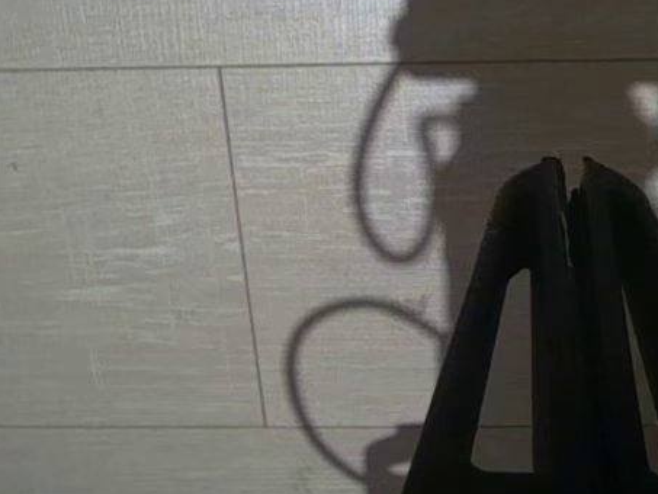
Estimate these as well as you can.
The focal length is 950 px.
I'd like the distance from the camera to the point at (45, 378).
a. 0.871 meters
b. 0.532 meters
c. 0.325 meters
b
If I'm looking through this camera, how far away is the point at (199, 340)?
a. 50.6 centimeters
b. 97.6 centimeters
a
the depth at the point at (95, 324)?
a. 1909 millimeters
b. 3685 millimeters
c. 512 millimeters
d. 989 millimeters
c
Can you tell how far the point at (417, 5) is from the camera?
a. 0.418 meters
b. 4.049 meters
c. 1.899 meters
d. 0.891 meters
a
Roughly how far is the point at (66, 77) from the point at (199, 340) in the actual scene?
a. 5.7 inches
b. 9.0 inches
a
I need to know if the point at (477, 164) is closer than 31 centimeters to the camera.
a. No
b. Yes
a
